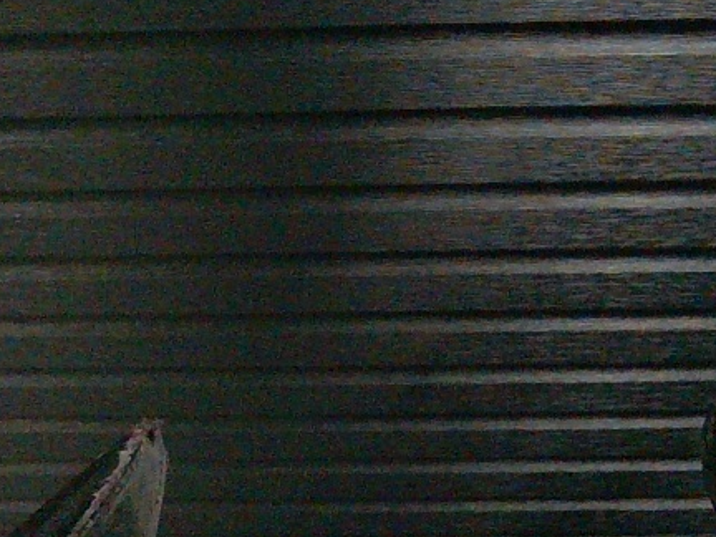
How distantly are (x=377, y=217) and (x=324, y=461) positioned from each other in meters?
0.118

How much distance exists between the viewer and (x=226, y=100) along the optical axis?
0.209m

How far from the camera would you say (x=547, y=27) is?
203mm

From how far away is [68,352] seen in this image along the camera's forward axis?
260 millimetres

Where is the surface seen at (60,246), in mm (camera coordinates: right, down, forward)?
(-105, -8, 237)

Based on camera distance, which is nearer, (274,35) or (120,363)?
(274,35)

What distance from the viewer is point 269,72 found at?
0.672ft

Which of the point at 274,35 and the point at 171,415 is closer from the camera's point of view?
the point at 274,35

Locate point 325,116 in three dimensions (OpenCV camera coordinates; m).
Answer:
(-0.010, -0.049, 0.214)

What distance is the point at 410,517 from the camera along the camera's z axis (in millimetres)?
301

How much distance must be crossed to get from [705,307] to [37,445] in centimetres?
27.5

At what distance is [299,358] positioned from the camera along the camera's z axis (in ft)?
0.844

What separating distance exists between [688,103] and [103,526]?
205mm

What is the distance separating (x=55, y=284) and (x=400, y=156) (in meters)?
0.135

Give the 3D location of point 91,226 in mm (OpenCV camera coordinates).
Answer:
(-92, -15, 232)

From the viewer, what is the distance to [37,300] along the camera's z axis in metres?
0.250

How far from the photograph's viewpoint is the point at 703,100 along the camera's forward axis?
8.21 inches

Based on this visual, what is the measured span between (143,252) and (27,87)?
64mm

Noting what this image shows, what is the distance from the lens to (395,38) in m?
0.202

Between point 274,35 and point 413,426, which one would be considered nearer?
point 274,35
